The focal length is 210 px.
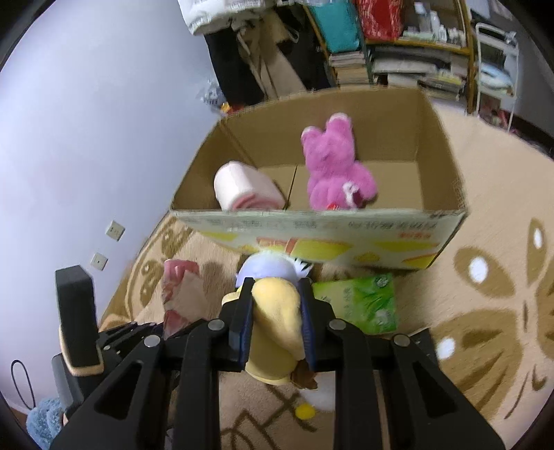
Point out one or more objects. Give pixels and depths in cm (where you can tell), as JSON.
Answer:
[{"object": "lilac wall", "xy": [87, 121]}, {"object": "yellow bear plush", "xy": [277, 325], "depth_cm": 9.1}, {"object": "pink plush rabbit", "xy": [332, 166], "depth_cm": 19.2}, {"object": "cardboard box", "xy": [346, 239], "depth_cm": 14.9}, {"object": "green tissue pack", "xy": [364, 301], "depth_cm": 16.2}, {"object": "rolled pink towel", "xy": [246, 189], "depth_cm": 21.1}]

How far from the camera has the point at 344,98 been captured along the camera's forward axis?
180 millimetres

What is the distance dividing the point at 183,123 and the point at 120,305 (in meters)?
0.986

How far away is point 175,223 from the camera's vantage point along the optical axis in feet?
1.301

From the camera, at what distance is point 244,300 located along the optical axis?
9.4 centimetres

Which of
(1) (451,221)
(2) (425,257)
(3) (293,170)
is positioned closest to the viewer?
(1) (451,221)

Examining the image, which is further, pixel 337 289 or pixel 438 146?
pixel 337 289

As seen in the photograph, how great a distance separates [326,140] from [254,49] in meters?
0.921

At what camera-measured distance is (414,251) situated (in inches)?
5.55

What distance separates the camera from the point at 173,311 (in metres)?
0.193

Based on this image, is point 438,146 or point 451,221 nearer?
point 451,221

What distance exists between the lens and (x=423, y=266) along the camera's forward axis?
0.166 metres

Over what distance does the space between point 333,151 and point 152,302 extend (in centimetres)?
34.0

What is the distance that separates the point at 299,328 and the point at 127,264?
130.5 centimetres

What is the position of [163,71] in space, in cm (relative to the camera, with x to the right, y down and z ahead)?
(-57.8, -80.9, 75.6)

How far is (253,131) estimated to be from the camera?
253 millimetres

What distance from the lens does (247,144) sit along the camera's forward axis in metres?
0.278

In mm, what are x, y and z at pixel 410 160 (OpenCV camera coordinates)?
(169, -87, 221)
